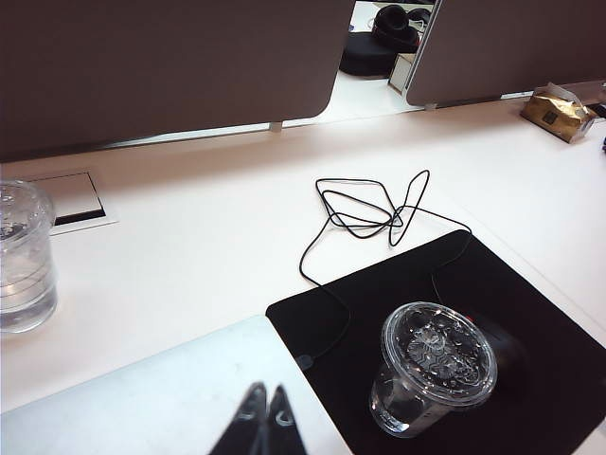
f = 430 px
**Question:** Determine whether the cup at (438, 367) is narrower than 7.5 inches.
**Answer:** Yes.

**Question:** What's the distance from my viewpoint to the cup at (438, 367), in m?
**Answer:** Maybe 0.34 meters.

